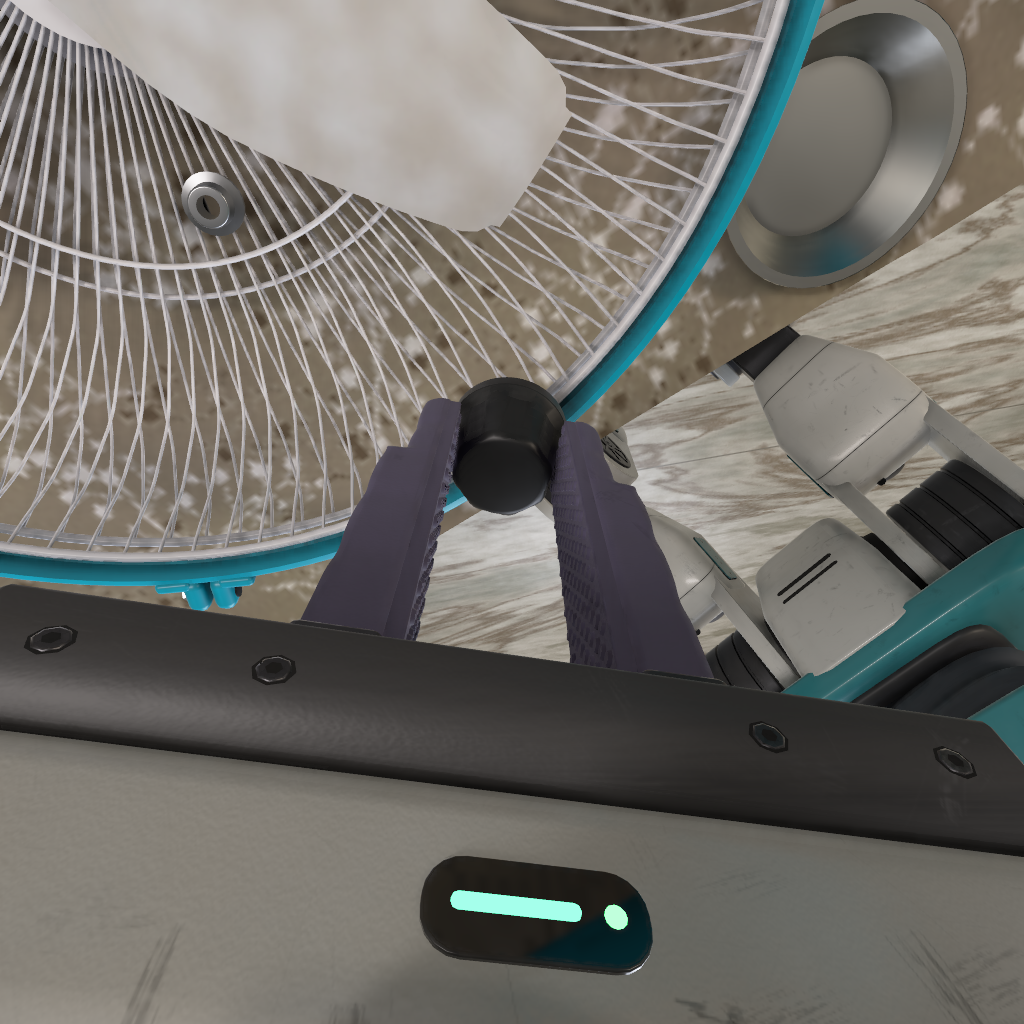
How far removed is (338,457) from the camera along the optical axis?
1.200ft

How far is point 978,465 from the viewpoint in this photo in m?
0.550

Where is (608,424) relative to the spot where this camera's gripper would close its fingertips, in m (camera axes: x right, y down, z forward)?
(0.060, -0.031, 0.175)

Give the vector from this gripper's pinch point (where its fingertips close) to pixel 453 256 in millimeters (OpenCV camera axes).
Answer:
(-27, -105, 104)

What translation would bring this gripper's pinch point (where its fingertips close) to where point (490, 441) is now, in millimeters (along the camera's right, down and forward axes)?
(-5, 1, -17)

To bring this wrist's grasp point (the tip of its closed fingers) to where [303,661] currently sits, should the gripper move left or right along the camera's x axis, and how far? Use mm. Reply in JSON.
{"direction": "left", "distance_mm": 23}

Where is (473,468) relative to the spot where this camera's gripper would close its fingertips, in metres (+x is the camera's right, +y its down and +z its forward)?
(-0.010, 0.009, -0.011)

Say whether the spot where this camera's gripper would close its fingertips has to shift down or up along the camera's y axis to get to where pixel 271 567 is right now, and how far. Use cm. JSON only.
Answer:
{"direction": "down", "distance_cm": 4.5}

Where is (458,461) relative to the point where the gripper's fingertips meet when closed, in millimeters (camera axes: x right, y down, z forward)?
(-15, 6, -12)

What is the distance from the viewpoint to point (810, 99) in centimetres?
29.8

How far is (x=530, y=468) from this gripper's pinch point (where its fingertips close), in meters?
0.017

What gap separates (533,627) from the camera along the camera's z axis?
1.605 metres

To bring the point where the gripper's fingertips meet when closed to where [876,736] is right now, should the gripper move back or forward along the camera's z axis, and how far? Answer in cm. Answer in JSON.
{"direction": "back", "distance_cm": 12.8}

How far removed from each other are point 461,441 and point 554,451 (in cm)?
3.0

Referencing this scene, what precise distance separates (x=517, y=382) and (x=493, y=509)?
4.3 centimetres

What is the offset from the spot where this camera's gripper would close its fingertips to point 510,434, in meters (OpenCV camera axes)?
(0.001, -0.001, -0.017)

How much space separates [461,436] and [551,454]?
0.029 metres

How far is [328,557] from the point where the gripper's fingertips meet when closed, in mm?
103

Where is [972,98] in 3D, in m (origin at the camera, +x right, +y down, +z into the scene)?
(0.230, -0.206, 0.313)

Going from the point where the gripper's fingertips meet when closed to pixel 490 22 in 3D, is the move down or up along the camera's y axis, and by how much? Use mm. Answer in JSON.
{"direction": "up", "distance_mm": 132}
